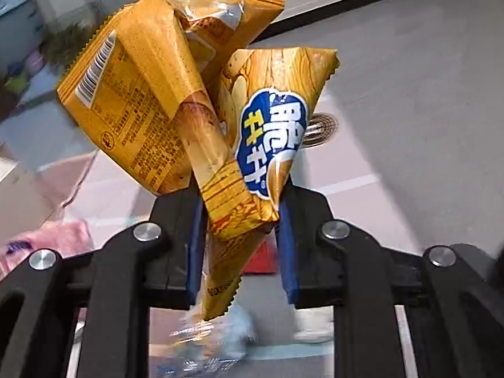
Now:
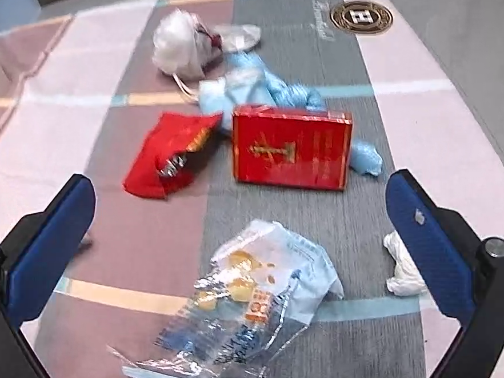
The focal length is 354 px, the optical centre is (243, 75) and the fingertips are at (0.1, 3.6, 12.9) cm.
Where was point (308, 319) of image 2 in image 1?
[238, 356]
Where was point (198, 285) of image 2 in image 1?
[172, 334]
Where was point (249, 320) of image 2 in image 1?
[206, 357]
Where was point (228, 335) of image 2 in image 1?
[193, 366]
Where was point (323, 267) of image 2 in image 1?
[242, 322]
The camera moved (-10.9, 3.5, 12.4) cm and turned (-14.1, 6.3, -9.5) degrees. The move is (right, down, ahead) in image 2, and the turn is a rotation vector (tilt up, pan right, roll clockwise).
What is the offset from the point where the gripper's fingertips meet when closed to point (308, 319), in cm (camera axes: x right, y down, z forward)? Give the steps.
Match in image 1: (238, 356)
Lens distortion: too large to triangulate
Depth ~ 17.5 cm
Right of the camera ~ 3.9 cm
Down from the camera ~ 14.9 cm
Offset = (right, down, depth) - fingertips = (3.9, 14.9, 17.5) - (0.1, 3.6, 12.9) = (3.8, 11.3, 4.6) cm
If I closed now, would that point be between the fingertips? no
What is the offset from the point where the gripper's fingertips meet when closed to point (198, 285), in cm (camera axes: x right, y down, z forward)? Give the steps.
Match in image 1: (172, 334)
Lens distortion: too large to triangulate
Depth ~ 19.6 cm
Right of the camera ~ -2.9 cm
Down from the camera ~ 13.4 cm
Offset = (right, down, depth) - fingertips = (-2.9, 13.4, 19.6) - (0.1, 3.6, 12.9) = (-3.0, 9.8, 6.7) cm
If I closed now, would that point be between the fingertips? no
